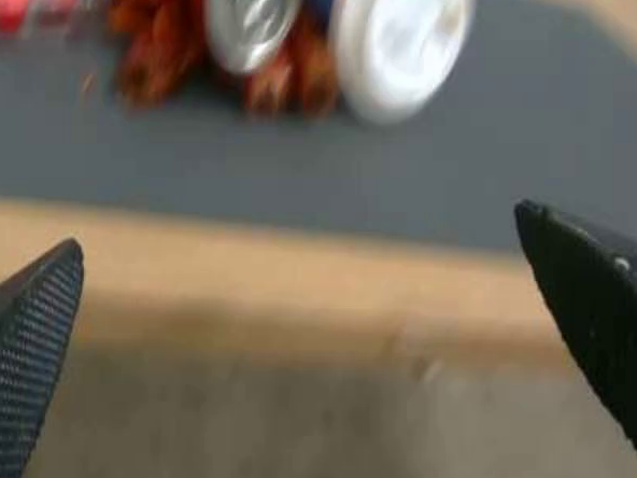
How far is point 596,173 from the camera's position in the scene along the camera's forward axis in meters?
0.367

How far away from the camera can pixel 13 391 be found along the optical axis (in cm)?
8.5

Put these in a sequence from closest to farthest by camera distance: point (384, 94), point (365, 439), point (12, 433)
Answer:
1. point (12, 433)
2. point (384, 94)
3. point (365, 439)

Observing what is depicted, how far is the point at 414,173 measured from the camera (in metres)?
0.298

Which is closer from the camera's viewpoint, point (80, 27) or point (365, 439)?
point (80, 27)

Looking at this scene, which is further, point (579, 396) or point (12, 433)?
point (579, 396)

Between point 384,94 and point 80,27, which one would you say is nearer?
point 80,27

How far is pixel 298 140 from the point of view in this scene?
0.283m

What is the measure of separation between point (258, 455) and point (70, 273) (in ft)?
3.156

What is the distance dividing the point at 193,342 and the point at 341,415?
0.979 m

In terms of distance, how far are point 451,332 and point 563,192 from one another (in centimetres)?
15.1

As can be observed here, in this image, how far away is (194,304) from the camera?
0.194 m

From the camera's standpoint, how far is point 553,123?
40.4cm

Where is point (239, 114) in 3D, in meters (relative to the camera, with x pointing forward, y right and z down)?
(0.281, -0.043, -0.051)

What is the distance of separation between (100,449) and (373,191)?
0.816 m

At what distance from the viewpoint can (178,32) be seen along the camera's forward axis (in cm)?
26.2

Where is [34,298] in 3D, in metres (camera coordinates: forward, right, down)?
(0.092, -0.053, 0.009)

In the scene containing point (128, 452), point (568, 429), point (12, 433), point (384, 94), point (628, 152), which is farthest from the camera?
point (568, 429)

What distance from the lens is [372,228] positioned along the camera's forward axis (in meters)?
0.255

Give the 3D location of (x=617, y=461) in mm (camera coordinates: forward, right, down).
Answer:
(1327, 689, 385)

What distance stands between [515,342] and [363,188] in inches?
3.47

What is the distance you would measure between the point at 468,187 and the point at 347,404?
2.977 ft

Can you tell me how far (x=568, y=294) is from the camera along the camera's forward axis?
0.350 feet
